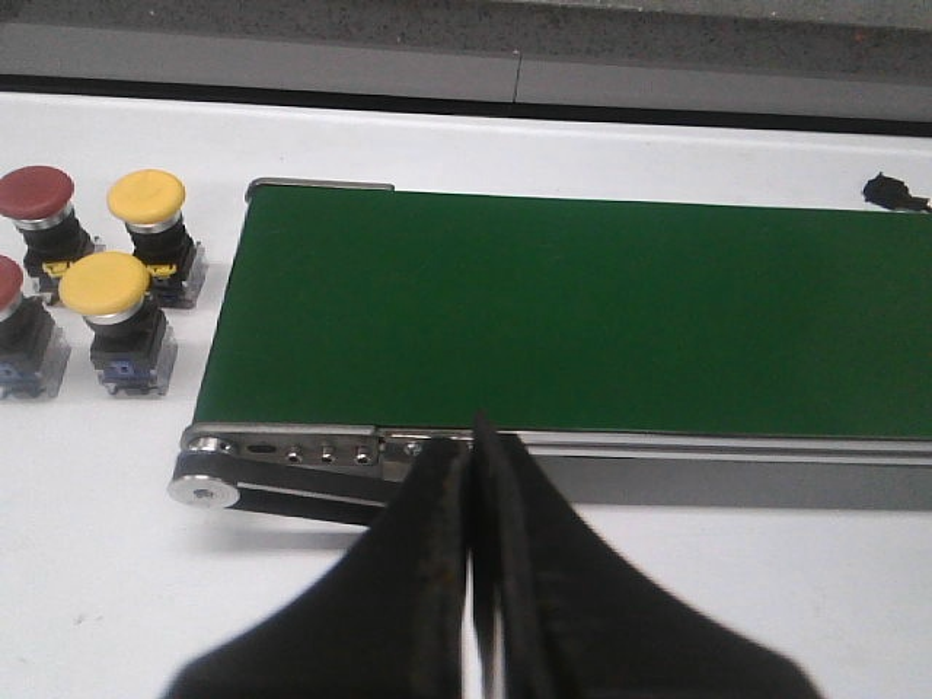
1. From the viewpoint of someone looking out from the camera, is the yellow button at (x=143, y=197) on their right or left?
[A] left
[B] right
A
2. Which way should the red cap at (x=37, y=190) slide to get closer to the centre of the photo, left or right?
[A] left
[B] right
B
